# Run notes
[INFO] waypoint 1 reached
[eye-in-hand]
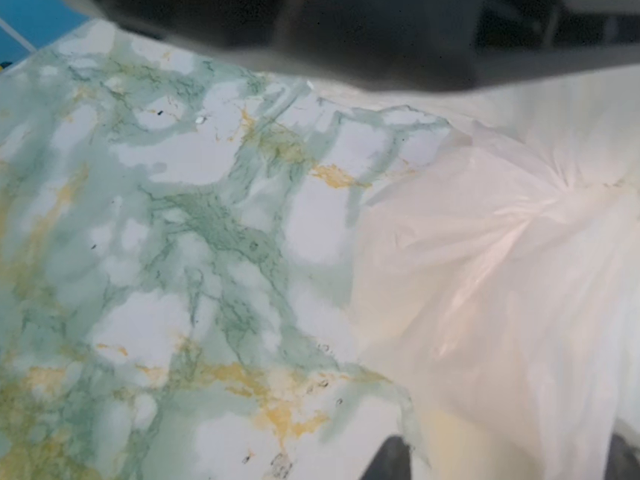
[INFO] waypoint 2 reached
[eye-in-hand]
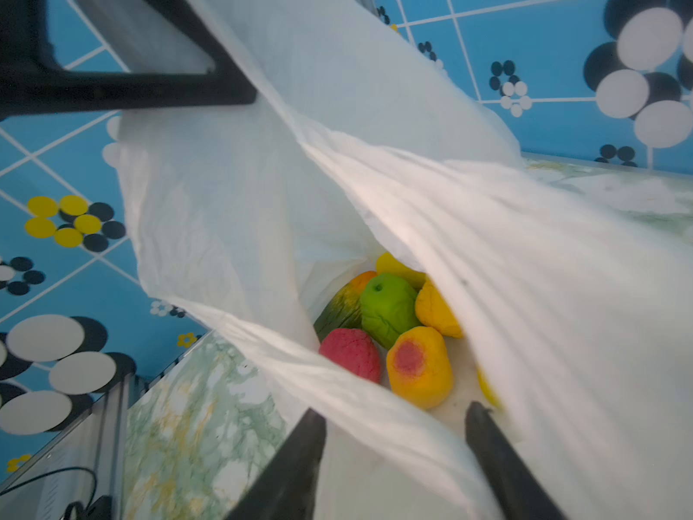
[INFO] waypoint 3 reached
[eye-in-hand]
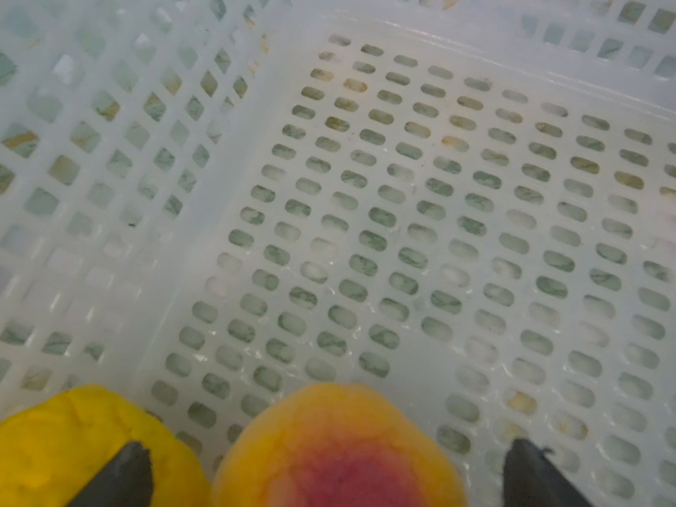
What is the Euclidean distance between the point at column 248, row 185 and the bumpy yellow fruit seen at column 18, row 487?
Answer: 11.4 cm
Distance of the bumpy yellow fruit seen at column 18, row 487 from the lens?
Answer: 9.6 cm
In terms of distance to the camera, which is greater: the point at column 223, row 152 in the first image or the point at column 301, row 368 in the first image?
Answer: The point at column 223, row 152 in the first image
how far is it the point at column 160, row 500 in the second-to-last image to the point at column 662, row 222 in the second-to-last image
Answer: 63.6 cm
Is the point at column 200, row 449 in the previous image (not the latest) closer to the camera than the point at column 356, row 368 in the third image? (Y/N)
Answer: N
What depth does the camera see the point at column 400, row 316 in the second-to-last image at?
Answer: 30.8 cm
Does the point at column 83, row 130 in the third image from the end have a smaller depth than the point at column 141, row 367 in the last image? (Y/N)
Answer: N
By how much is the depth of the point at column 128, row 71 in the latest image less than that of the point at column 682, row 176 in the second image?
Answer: 15.3 cm
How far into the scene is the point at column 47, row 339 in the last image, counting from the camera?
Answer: 13.4 cm
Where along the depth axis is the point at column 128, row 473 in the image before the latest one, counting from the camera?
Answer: 44.6 cm
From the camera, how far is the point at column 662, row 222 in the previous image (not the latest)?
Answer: 25.5 cm
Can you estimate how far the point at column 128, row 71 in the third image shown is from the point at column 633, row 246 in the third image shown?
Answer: 17.8 cm
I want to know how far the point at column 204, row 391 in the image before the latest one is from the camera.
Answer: 47.2 cm
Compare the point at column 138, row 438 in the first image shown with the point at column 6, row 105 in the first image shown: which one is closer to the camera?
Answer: The point at column 138, row 438 in the first image shown
